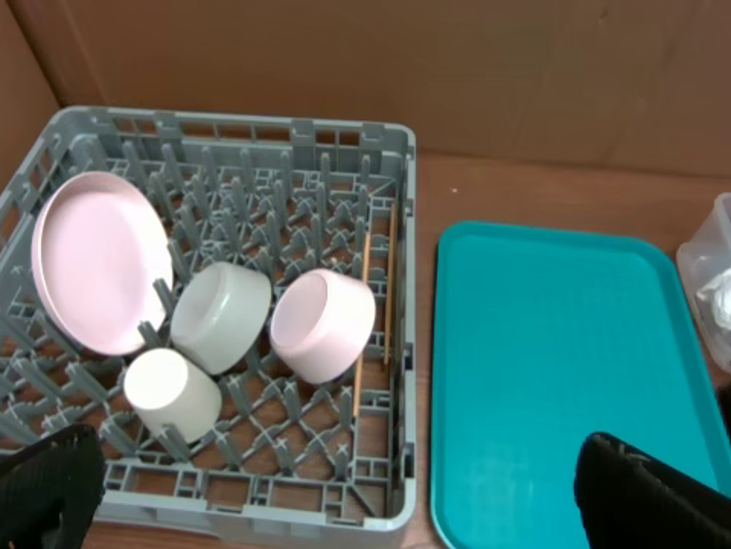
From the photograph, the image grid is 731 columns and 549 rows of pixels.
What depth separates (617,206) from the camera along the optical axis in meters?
0.735

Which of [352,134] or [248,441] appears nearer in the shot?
[248,441]

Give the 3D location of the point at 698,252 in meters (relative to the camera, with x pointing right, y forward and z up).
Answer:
(0.413, 0.632, 0.027)

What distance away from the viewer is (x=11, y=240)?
567 mm

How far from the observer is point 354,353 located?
18.47 inches

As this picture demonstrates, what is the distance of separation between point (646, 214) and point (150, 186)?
706mm

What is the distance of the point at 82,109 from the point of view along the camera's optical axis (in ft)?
2.152

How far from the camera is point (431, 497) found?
1.555ft

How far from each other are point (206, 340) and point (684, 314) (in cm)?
55.4

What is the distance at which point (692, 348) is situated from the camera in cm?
58.6

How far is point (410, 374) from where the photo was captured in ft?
1.489

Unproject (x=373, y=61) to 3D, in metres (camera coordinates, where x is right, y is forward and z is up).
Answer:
(0.011, 0.671, 0.288)

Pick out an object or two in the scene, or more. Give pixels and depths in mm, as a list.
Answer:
- dish rack (235, 153): 686 mm

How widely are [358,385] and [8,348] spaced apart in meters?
0.405

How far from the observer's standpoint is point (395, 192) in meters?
0.712

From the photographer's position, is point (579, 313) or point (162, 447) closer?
point (162, 447)

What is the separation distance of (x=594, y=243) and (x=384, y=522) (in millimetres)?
477
